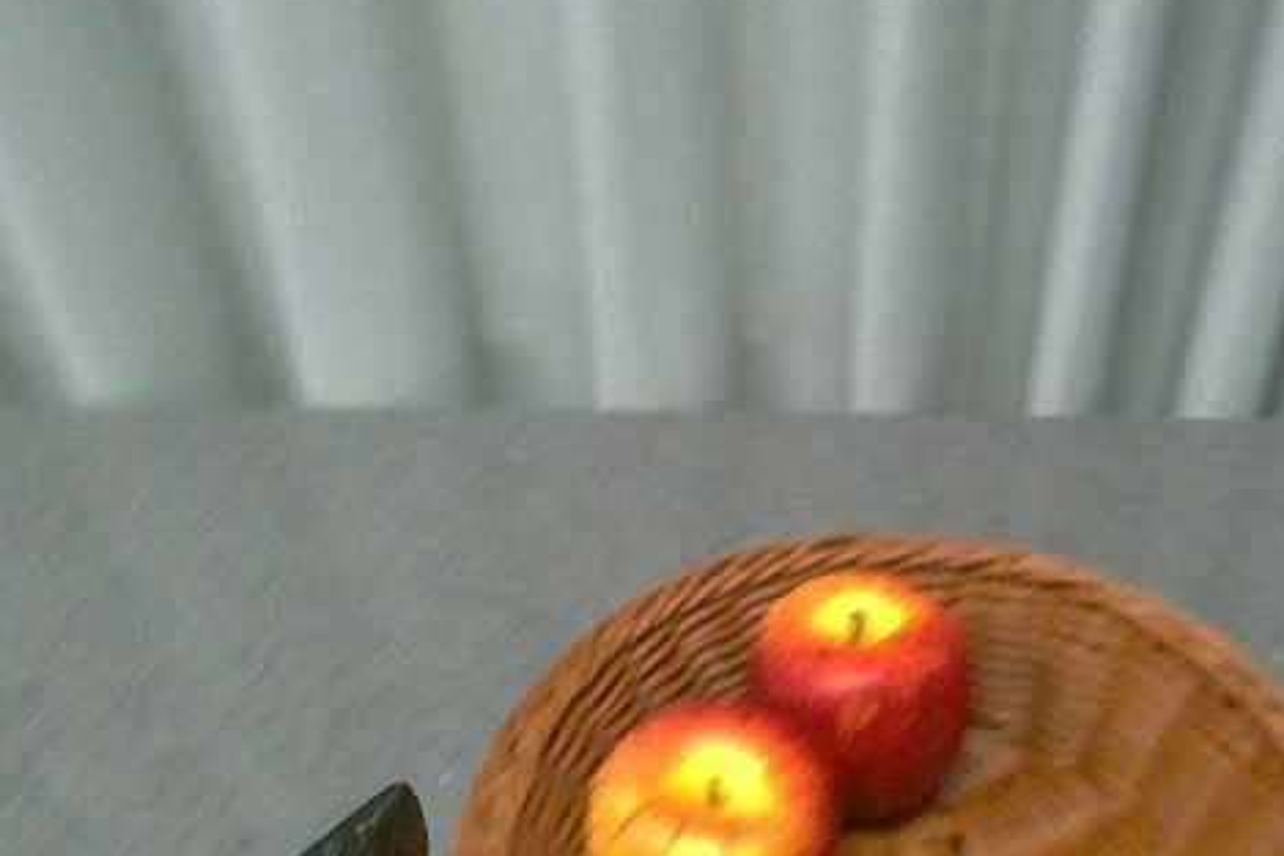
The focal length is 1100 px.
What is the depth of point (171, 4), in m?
0.53
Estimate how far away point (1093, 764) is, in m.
0.36
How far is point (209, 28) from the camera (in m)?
0.51
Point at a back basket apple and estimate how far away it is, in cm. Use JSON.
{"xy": [862, 690], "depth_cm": 30.8}
